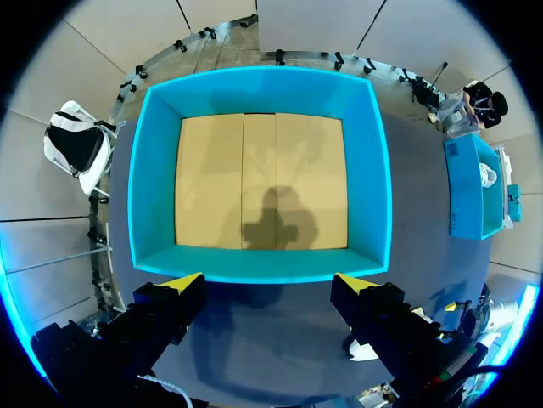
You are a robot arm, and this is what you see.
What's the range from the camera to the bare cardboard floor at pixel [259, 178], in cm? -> Maybe 33.9 cm.
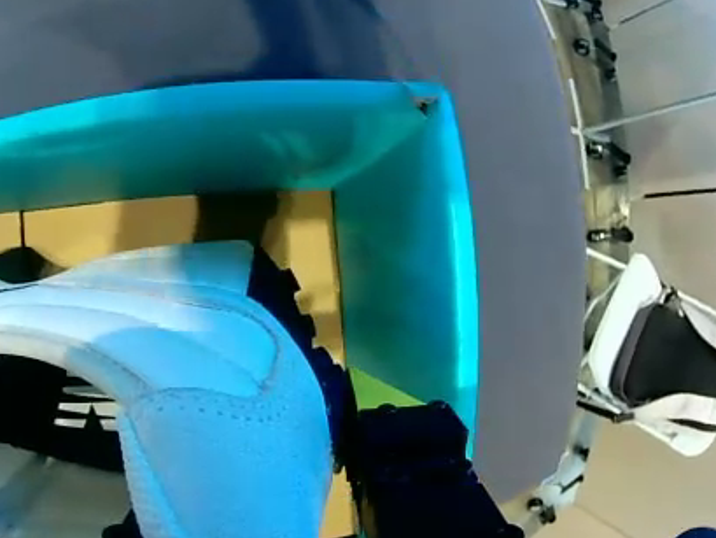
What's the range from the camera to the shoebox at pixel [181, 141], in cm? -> Maybe 10.0 cm.
